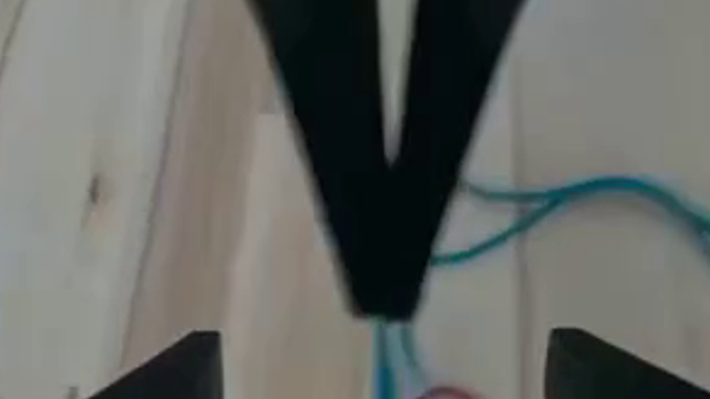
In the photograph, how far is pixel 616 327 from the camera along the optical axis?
0.721ft

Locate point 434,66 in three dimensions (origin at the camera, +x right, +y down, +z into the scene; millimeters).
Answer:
(9, -16, 96)

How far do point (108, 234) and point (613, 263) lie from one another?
0.165 m

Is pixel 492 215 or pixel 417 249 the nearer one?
pixel 417 249

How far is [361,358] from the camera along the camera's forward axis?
230 mm

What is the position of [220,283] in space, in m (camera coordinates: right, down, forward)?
(-0.044, 0.027, 0.251)

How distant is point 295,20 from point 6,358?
0.206 m

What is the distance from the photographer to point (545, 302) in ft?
0.745

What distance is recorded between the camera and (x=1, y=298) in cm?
26.5

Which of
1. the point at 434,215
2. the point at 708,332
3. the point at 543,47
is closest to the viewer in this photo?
the point at 434,215

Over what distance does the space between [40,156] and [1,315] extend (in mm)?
62

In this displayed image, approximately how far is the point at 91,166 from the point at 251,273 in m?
0.080

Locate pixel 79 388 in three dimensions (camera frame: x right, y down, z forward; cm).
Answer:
(-8.8, 6.0, 24.4)

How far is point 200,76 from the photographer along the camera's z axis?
29.3 centimetres

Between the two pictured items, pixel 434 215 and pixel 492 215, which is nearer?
pixel 434 215

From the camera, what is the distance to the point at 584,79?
25.9cm

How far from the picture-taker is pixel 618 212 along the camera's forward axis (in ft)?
0.772

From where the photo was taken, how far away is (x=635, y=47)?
0.260 metres

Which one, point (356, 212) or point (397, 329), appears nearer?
point (356, 212)

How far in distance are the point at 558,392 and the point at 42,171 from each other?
0.236 m

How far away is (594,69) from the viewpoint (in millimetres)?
260

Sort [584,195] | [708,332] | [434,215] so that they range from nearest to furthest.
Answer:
[434,215], [708,332], [584,195]

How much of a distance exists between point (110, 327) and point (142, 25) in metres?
0.125
